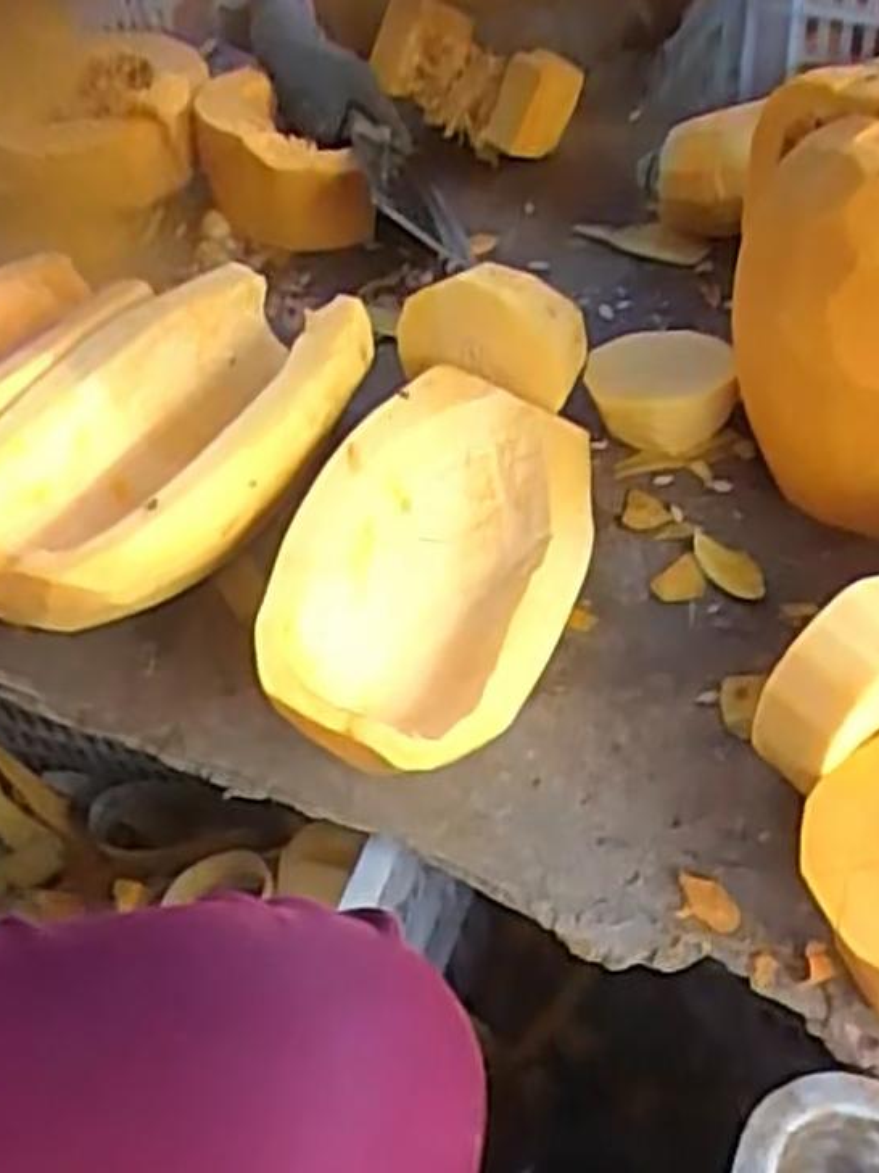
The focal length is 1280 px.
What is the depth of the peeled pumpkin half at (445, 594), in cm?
65.3
